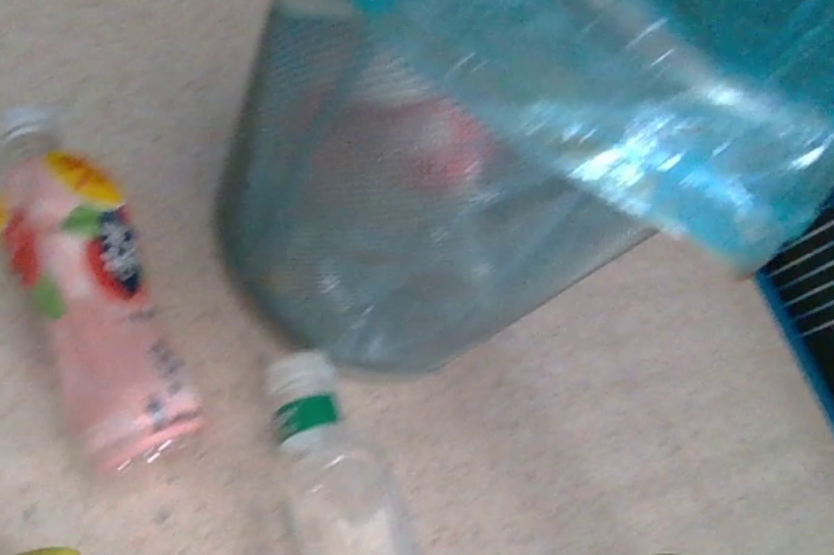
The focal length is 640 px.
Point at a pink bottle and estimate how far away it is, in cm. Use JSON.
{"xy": [96, 320], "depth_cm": 31.5}
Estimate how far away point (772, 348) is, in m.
0.644
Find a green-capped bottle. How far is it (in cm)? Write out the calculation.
Location: (343, 517)
Opposite edges: (288, 515), (392, 483)
Apparent size = √((392 − 288)² + (515 − 483)²) = 109 px
Real size ≈ 5.7 cm
Depth = focal length × real size / apparent size = 640 × 5.7 / 109 = 33.5 cm
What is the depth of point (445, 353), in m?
0.406
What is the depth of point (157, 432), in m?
0.305
